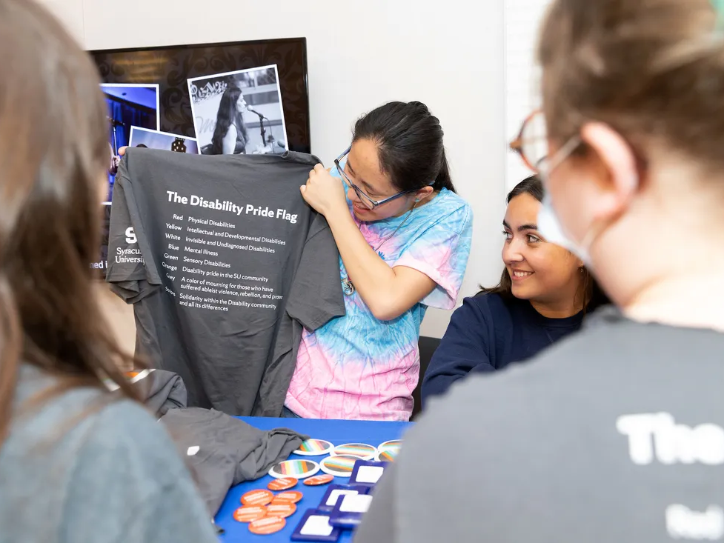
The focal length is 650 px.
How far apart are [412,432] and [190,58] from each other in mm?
2858

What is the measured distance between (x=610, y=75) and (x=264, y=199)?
1621mm

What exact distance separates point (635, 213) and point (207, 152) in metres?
2.75

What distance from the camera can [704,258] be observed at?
0.46 meters

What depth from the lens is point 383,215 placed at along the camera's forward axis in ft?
6.55

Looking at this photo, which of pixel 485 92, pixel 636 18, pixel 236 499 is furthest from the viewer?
pixel 485 92

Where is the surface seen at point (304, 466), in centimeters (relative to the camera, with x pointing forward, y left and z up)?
(141, 13, -42)

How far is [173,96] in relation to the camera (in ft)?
9.92

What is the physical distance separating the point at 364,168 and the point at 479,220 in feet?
3.94

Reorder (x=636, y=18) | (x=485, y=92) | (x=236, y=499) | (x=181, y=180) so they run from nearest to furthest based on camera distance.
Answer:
(x=636, y=18) → (x=236, y=499) → (x=181, y=180) → (x=485, y=92)

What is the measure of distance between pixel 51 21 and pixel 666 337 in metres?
0.54

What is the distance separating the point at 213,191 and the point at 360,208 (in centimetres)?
45

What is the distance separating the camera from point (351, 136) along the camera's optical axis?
309cm

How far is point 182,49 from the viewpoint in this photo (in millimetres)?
2967

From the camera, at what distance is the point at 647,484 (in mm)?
430

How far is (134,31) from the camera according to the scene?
321 cm

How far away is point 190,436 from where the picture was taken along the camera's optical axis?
1.39 metres

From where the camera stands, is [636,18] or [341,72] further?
[341,72]

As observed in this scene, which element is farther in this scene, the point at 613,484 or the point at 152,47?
the point at 152,47

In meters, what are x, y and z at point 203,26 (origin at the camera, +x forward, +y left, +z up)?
(3.13, 0.77, 1.19)

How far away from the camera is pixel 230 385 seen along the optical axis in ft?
6.49

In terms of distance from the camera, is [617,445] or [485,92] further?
[485,92]

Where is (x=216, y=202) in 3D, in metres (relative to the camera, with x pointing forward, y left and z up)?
(1.96, 0.44, 0.21)
